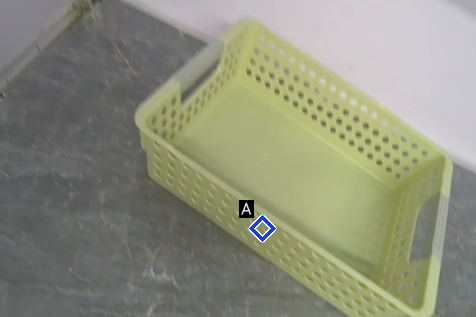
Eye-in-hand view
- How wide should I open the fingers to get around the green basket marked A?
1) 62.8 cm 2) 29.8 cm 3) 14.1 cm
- 2) 29.8 cm
